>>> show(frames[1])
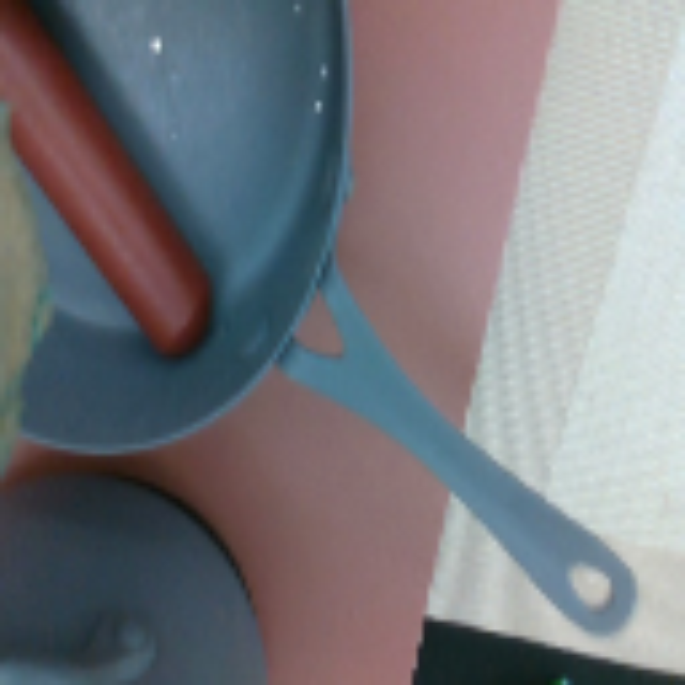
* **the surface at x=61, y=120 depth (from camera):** 220 millimetres.
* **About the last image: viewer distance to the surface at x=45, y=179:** 224 millimetres.
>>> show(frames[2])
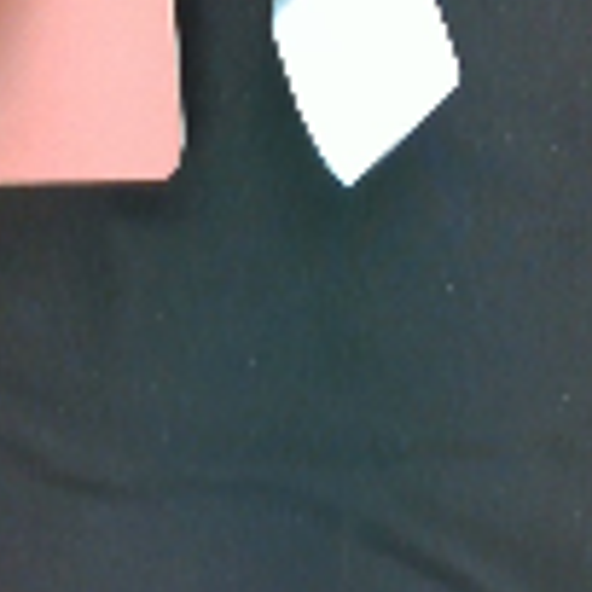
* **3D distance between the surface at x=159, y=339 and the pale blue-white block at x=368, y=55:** 139 millimetres.
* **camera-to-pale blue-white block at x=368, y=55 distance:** 231 millimetres.
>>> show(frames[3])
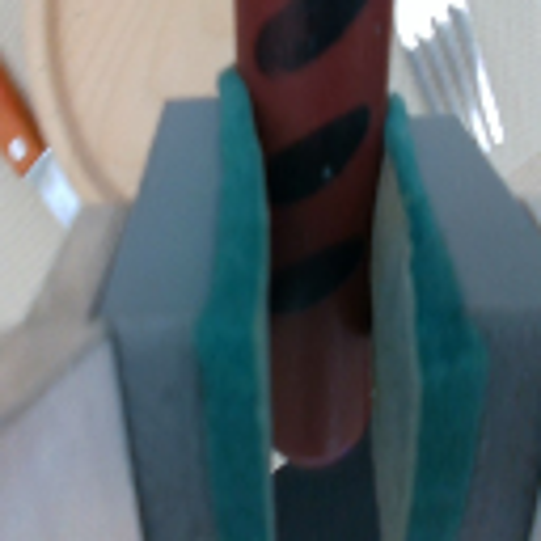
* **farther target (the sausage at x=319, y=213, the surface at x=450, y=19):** The surface at x=450, y=19.
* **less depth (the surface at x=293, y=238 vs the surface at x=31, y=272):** The surface at x=293, y=238.
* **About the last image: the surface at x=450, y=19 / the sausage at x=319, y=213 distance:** 143 millimetres.
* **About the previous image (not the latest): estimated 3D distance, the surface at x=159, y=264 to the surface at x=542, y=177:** 164 millimetres.
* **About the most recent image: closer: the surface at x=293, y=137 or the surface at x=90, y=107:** The surface at x=293, y=137.
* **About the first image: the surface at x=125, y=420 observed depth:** 226 millimetres.
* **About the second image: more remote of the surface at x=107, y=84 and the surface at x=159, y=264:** The surface at x=159, y=264.
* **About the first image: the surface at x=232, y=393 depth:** 215 millimetres.
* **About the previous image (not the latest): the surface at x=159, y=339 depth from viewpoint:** 314 millimetres.
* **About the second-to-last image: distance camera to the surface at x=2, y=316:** 308 millimetres.
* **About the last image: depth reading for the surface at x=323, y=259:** 78 millimetres.
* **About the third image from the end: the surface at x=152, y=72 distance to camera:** 231 millimetres.
